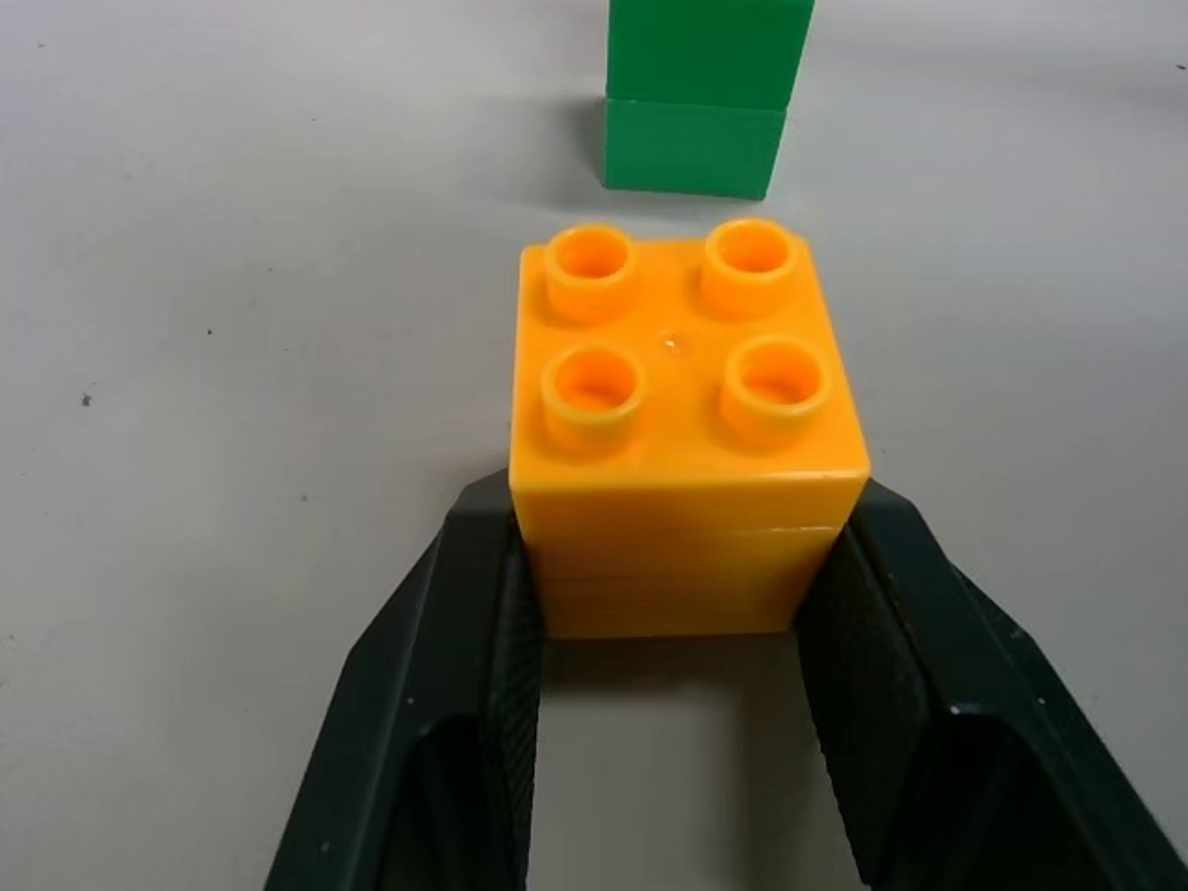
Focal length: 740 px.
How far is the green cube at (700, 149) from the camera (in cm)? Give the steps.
Actual size ≈ 3.0 cm
Edges: (606, 143), (775, 154)
Apparent size = √((775 - 606)² + (154 - 143)²) = 169 px
Distance = focal length · actual size / apparent size = 740 · 3.0 / 169 = 13.1 cm
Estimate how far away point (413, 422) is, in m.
0.10
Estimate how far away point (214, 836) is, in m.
0.08
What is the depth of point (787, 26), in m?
0.11
